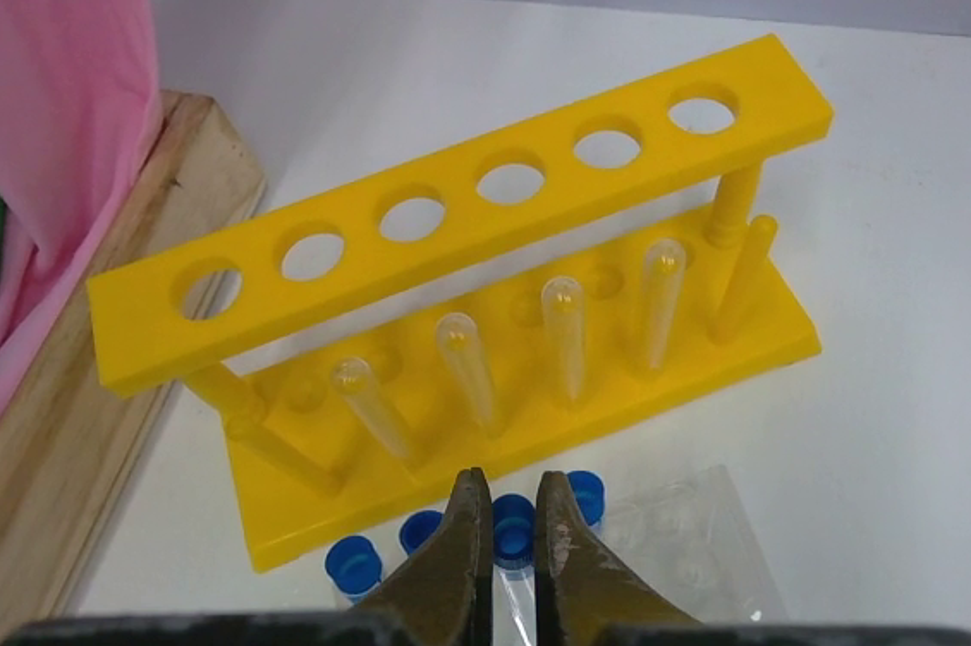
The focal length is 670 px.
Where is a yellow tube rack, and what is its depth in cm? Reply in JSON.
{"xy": [470, 196], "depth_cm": 20.0}
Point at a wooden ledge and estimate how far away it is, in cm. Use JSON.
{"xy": [74, 420], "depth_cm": 23.9}
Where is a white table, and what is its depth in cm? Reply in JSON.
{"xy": [932, 505], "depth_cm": 24.1}
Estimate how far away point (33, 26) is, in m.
0.23
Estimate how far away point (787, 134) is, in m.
0.20
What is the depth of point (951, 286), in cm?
27.6
